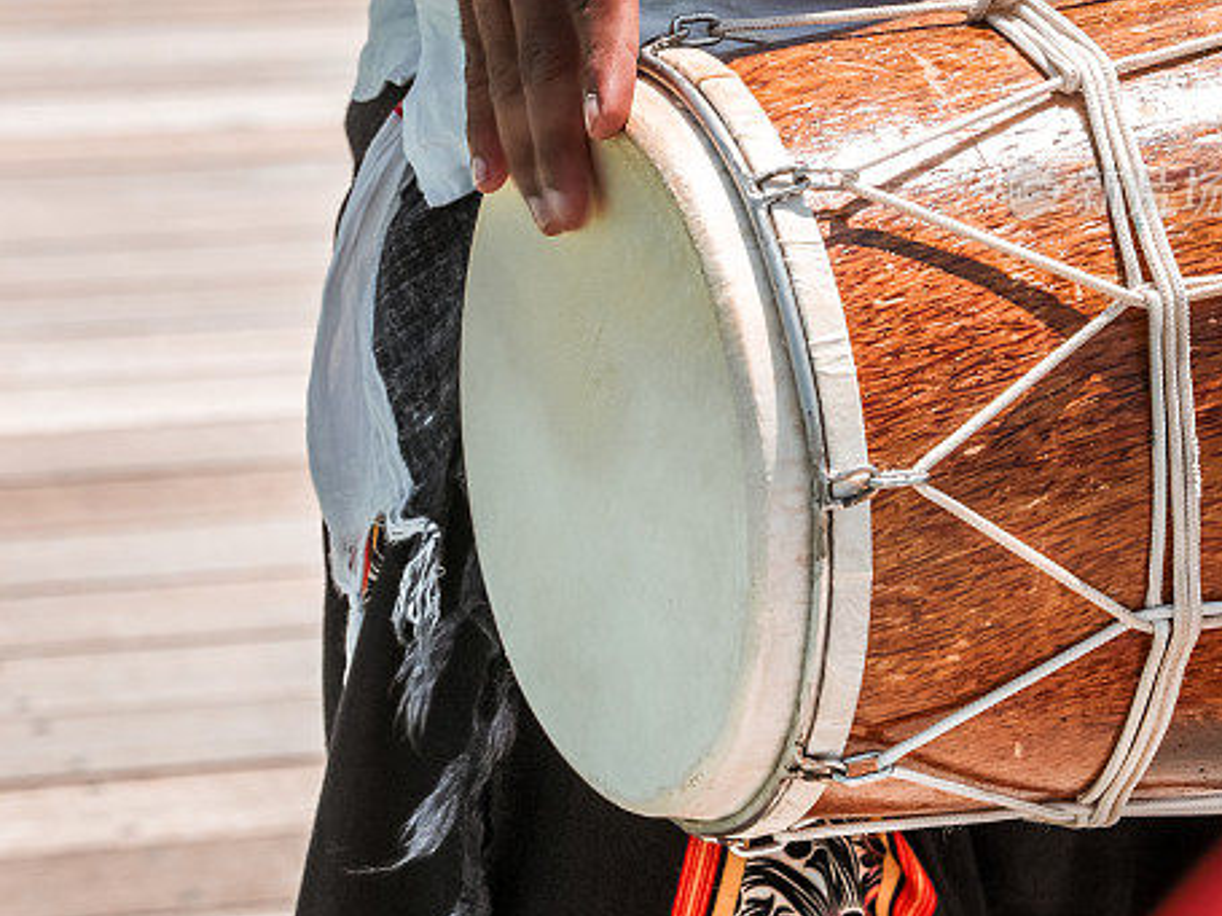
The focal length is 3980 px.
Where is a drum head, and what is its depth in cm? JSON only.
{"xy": [640, 479], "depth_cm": 129.0}
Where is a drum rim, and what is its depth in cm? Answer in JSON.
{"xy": [817, 423], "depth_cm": 121.2}
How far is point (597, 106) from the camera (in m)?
1.219
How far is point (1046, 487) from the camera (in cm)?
125.2
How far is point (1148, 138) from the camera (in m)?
1.271
